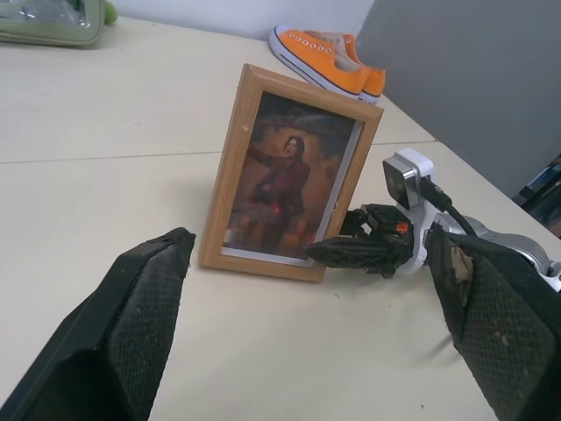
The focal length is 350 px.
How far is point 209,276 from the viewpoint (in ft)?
0.948

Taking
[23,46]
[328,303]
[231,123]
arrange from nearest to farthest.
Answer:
[231,123], [328,303], [23,46]

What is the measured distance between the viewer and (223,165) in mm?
256

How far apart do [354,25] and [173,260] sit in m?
1.036

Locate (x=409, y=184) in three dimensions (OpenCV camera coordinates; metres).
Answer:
(0.106, -0.023, 0.280)

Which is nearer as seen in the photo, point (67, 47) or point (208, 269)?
point (208, 269)

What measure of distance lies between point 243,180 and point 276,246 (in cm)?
6.9

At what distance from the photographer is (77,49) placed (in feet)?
1.487

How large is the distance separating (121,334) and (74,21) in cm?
51.3

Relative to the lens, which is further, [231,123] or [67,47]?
[67,47]

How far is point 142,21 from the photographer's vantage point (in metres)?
0.589

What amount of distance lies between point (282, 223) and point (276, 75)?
0.116 meters

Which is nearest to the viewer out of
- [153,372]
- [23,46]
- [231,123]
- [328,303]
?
[153,372]

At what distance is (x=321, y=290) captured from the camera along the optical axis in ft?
1.048

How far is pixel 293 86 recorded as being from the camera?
0.237 meters

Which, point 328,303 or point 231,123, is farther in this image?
point 328,303

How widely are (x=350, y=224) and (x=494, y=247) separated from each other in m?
0.244

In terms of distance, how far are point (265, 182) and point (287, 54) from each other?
0.559 metres

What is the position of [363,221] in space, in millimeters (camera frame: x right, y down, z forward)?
(78, 9, 319)

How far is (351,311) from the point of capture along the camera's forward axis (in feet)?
1.030

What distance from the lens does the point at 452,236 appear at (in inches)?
3.60

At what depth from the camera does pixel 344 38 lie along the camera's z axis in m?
0.708

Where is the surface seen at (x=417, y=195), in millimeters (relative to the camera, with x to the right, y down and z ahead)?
(115, -14, 286)
